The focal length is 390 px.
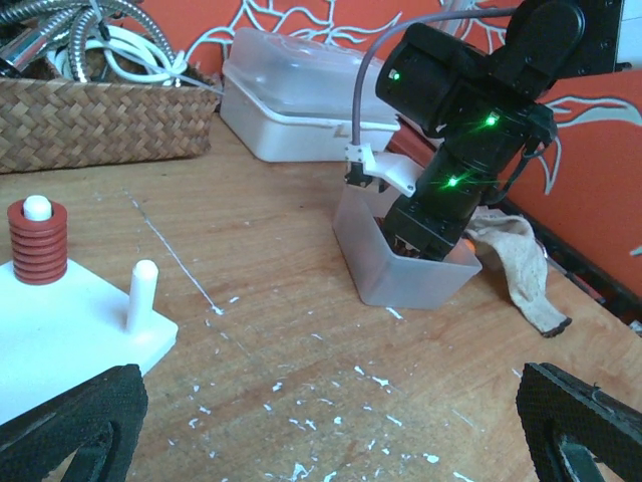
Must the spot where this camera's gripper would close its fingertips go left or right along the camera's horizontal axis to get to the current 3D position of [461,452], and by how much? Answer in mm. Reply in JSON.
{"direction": "right", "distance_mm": 102}

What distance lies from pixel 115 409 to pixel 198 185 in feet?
1.247

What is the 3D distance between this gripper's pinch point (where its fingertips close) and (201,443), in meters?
0.180

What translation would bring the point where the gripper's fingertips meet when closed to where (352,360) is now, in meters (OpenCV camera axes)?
(0.020, 0.062, 0.230)

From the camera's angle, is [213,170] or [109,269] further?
[213,170]

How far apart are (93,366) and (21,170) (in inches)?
8.64

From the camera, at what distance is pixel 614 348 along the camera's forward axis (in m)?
0.498

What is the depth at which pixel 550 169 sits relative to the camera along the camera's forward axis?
27.34 inches

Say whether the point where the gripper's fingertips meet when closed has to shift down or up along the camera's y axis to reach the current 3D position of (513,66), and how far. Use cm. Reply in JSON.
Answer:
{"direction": "up", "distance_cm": 15.6}

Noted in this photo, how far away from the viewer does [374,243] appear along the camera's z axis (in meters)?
0.361

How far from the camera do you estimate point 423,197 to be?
13.72 inches

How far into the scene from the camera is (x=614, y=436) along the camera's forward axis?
2.48 inches

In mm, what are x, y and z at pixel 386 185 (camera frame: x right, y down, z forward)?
(58, -59, 385)

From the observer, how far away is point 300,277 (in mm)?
381

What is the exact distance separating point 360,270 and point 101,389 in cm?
31.7

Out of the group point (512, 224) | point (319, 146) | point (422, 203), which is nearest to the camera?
point (422, 203)

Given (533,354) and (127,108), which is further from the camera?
(533,354)

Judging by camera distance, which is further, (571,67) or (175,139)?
(175,139)

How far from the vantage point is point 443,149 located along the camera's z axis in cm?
32.5

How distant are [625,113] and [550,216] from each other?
19.3 centimetres

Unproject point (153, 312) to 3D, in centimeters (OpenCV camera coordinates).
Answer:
(-12.2, 4.7, 27.2)

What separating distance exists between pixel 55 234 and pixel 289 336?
0.587ft

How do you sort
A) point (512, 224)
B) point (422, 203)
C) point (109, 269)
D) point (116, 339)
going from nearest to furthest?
point (116, 339), point (109, 269), point (422, 203), point (512, 224)

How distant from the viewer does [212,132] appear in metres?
0.544

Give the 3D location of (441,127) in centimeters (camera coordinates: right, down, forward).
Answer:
(9.5, -9.9, 32.6)

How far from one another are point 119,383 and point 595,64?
1.001ft

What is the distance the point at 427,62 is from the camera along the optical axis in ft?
1.001
